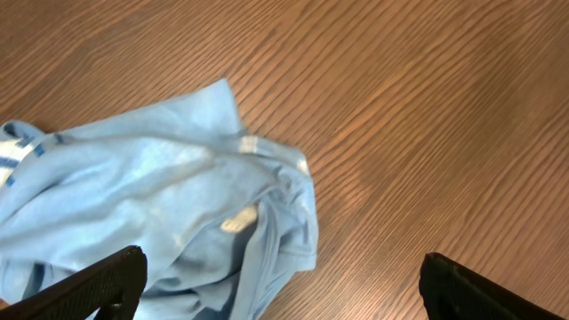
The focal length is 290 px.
The axial distance from the jaws to the pale blue fabric at <139, 179> is 0.129 m.
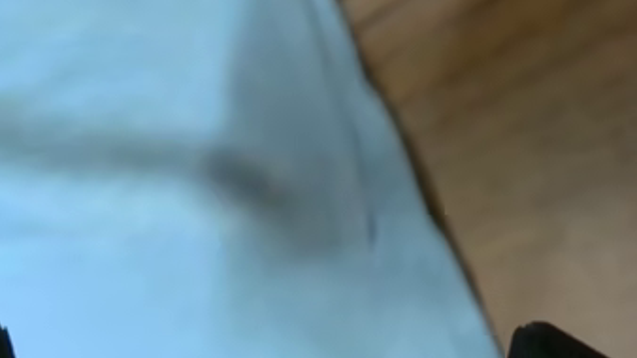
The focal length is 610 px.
The axial distance from the jaws to the pale blue fabric at <23, 115> is 0.110 m.
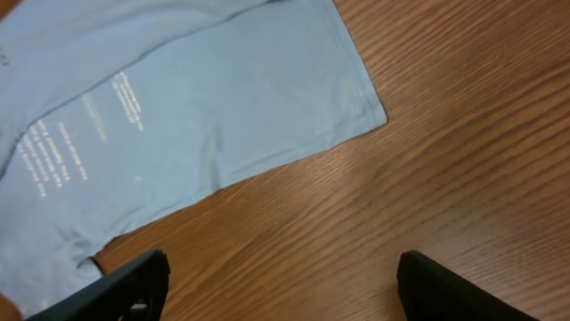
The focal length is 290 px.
The axial distance from the jaws to the pale blue fabric at <248, 94> is 0.234 m.
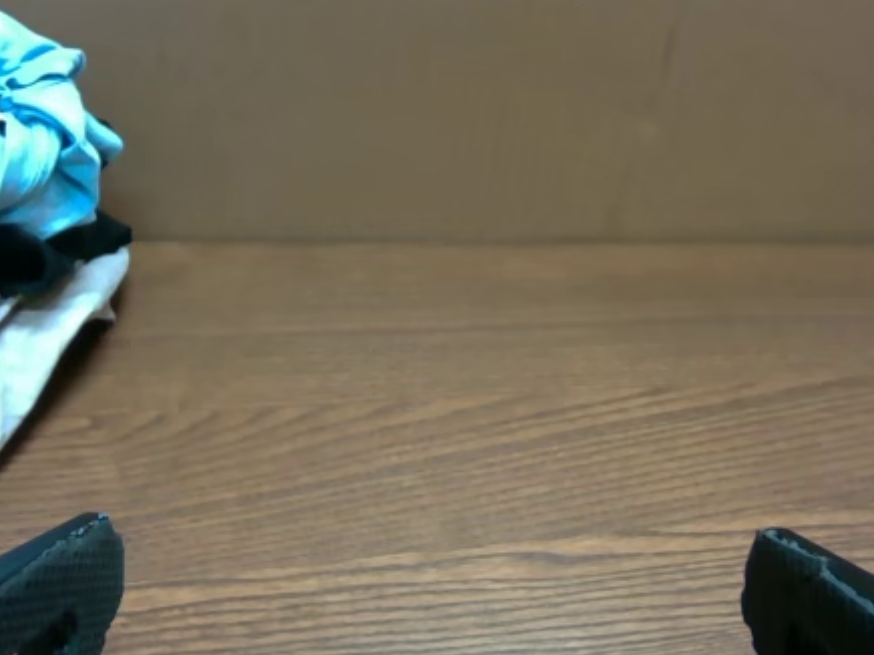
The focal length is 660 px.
The axial distance from the jaws to the black garment at <31, 262> is 0.243 m.
